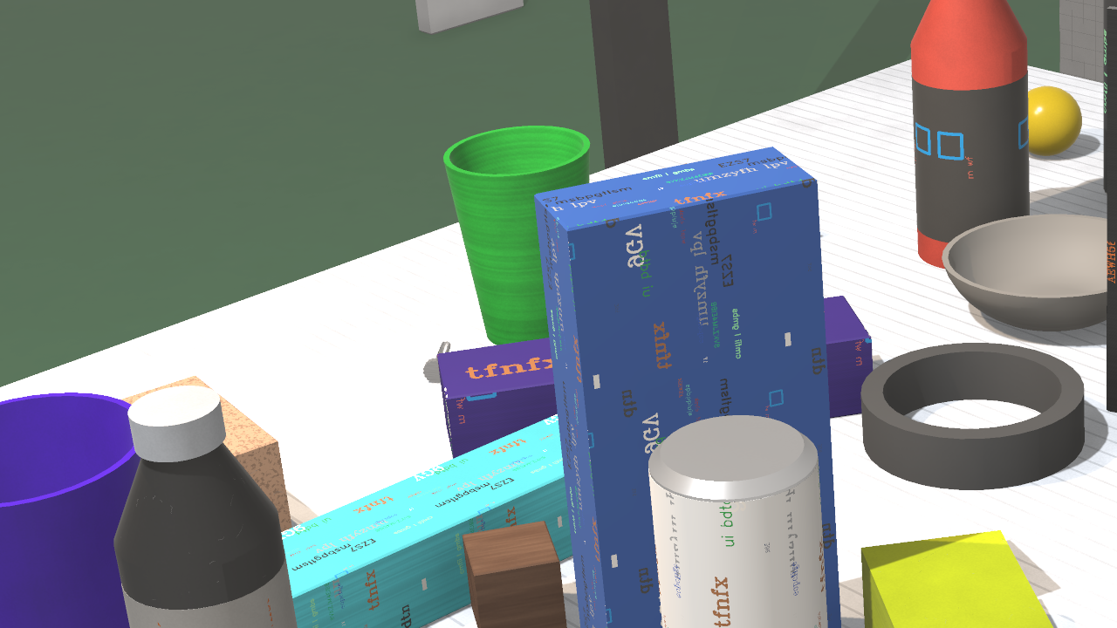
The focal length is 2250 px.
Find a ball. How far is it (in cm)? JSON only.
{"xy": [1052, 120], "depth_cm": 126.3}
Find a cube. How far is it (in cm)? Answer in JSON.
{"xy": [515, 577], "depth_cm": 85.1}
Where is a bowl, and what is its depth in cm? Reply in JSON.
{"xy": [1033, 269], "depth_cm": 112.0}
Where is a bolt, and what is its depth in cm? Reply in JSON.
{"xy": [432, 365], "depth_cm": 108.2}
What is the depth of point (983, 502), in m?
0.927
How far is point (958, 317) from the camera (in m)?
1.096
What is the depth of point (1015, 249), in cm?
112.4
